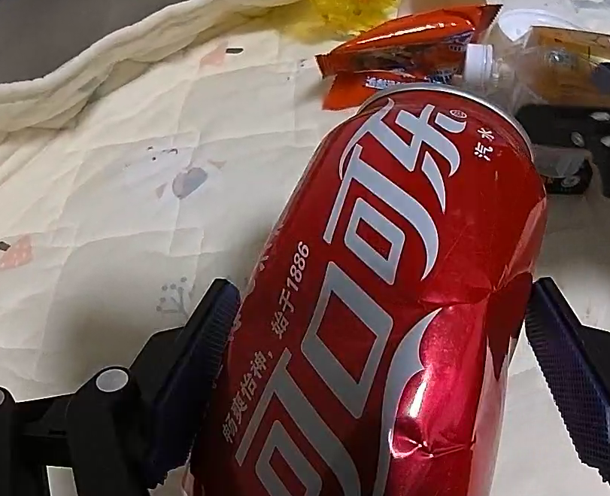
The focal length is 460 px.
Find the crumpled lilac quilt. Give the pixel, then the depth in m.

No crumpled lilac quilt visible.

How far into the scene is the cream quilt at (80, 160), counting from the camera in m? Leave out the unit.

0.269

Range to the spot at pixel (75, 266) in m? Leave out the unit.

0.226

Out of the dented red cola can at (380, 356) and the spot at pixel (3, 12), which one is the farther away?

spot at pixel (3, 12)

